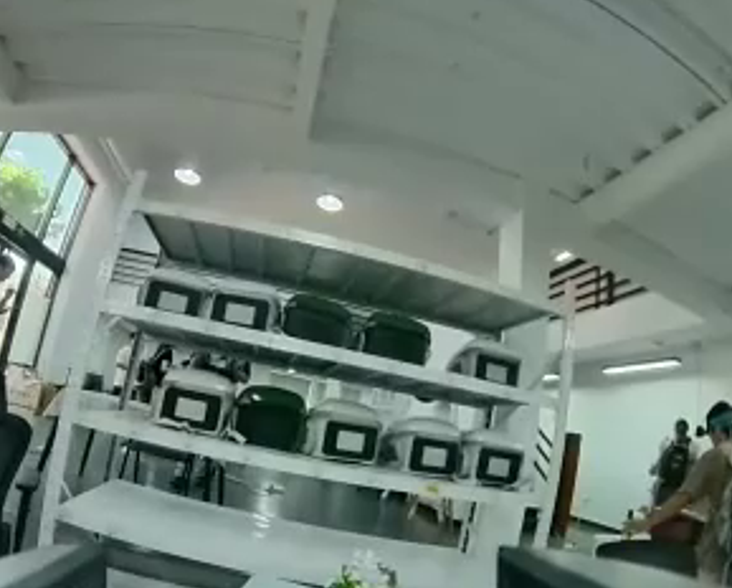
How far away from the viewer does the surface at (246, 135) sit in m? Format: JSON
Answer:
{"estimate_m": 2.10}
I'd like to know which is nearer the camera: the surface at (462, 59) or the surface at (201, 135). Format: JSON
Answer:
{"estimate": "surface at (462, 59)"}
depth of the surface at (555, 59)
Give it in m. Format: JSON
Answer:
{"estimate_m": 1.61}
